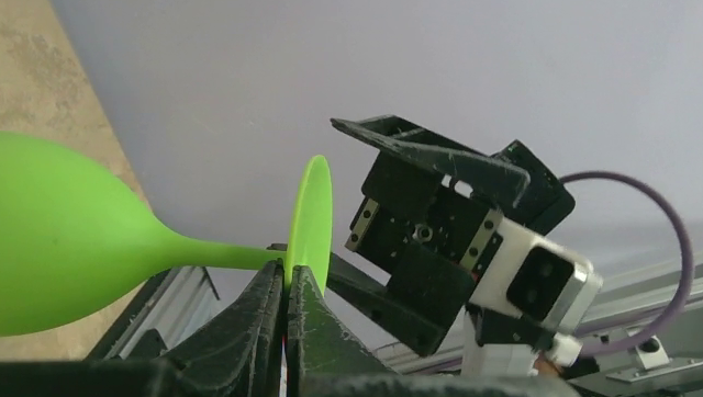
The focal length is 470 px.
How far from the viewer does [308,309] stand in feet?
0.34

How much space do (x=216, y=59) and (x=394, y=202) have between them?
447 millimetres

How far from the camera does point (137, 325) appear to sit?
0.55 meters

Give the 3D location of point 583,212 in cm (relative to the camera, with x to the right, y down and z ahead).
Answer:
(37.5, 2.2, 79.4)

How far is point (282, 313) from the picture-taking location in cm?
12.1

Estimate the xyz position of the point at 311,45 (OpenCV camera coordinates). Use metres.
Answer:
(-0.058, -0.217, 0.665)

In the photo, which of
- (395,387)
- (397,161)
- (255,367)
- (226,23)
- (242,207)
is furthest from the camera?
(242,207)

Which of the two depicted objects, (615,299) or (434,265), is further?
(615,299)

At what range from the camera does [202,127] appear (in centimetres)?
69.7

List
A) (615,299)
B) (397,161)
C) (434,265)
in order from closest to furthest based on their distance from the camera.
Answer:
(434,265)
(397,161)
(615,299)

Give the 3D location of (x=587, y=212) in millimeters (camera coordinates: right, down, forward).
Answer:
(380, 22, 794)

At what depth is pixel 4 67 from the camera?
1.510ft

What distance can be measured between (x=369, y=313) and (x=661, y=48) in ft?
2.13

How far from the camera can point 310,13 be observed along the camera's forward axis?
65.0 centimetres

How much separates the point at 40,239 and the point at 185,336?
561 millimetres

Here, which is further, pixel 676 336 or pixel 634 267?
pixel 634 267

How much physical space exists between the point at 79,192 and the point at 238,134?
0.56 metres

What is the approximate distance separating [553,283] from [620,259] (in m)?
0.64

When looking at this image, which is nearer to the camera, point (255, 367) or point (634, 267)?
point (255, 367)

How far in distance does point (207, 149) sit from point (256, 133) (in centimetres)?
8.2

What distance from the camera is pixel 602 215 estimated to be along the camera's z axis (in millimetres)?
797

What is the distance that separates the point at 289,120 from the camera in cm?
70.1

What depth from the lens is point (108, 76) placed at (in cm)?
66.1
